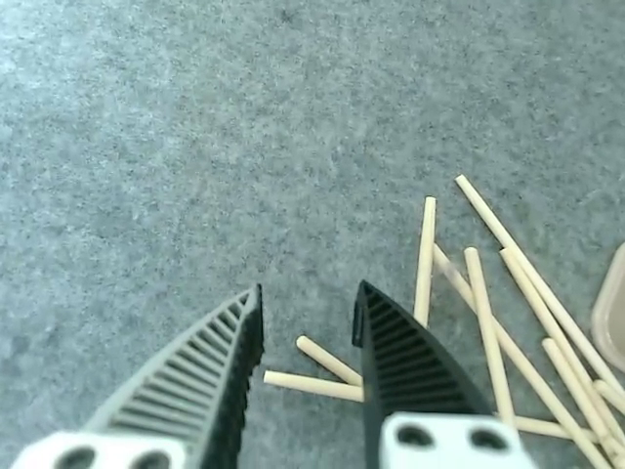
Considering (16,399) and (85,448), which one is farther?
(16,399)

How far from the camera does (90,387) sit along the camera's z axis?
17.1cm

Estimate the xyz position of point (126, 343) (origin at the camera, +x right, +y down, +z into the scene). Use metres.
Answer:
(-0.074, 0.042, 0.176)

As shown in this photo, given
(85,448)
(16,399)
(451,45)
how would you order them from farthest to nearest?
1. (451,45)
2. (16,399)
3. (85,448)

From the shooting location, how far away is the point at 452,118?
218 millimetres

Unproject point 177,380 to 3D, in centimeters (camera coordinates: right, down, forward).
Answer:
(-2.8, 2.9, 9.1)

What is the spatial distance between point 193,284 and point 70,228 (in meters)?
0.06

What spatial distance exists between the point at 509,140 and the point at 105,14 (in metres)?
0.21

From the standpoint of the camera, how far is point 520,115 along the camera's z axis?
223 mm

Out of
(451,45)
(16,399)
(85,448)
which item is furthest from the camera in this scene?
(451,45)

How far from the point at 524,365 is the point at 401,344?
0.11m

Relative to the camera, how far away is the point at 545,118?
0.23m

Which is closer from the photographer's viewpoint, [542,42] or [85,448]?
[85,448]

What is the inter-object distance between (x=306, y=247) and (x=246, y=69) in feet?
0.31

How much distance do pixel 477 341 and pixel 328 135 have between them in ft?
0.38

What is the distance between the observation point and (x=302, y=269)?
19.1 cm

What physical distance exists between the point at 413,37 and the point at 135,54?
141mm

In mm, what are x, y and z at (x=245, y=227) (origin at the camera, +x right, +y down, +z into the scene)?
(-29, -5, 194)

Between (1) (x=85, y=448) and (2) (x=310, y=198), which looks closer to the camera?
(1) (x=85, y=448)

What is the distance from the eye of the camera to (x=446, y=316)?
0.632 ft

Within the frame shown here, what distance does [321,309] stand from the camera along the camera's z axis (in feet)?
0.62

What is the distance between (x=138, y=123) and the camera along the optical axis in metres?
0.20

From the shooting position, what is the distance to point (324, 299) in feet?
0.62
